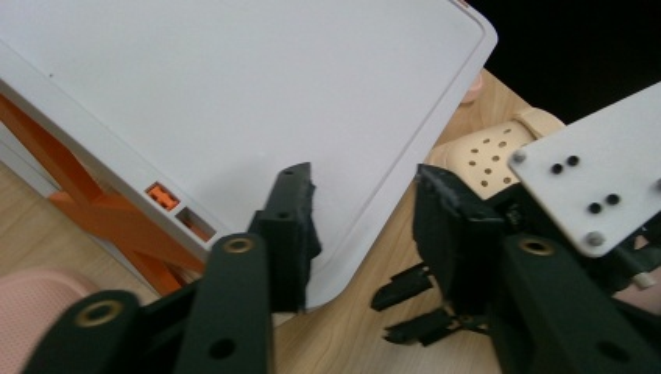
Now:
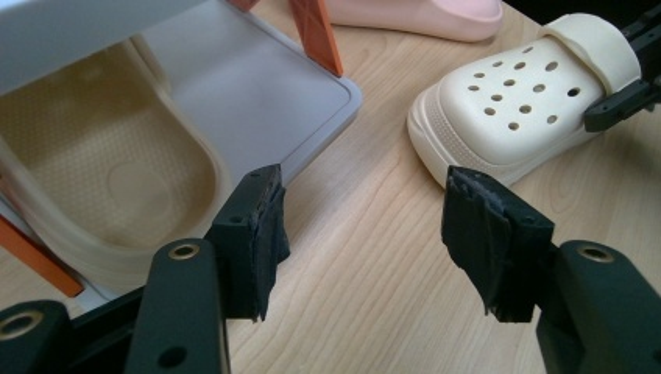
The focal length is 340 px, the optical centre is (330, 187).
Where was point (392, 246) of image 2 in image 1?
hidden
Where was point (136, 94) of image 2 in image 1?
hidden
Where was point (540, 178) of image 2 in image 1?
hidden
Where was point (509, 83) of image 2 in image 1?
[495, 158]
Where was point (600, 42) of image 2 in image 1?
[556, 136]
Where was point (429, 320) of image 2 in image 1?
hidden
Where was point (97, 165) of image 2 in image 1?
hidden
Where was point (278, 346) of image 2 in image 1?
[343, 356]
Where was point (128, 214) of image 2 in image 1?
hidden
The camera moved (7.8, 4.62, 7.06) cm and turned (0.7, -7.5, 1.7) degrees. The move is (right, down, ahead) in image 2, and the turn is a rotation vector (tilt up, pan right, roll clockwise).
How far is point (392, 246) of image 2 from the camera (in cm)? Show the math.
Match in image 1: hidden, so can't triangulate
Depth ~ 23.6 cm
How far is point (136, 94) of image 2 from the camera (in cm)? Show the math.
Match in image 1: hidden, so can't triangulate
Depth ~ 18.5 cm
